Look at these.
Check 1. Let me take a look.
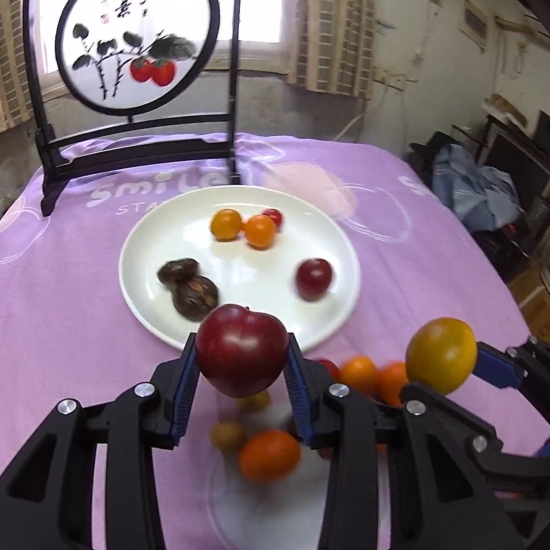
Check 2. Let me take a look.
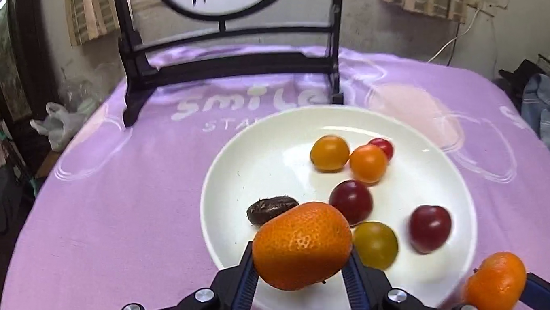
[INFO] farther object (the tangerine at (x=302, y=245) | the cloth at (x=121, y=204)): the cloth
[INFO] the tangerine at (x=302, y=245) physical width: 4.3 centimeters
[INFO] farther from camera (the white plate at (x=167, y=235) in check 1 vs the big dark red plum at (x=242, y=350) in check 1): the white plate
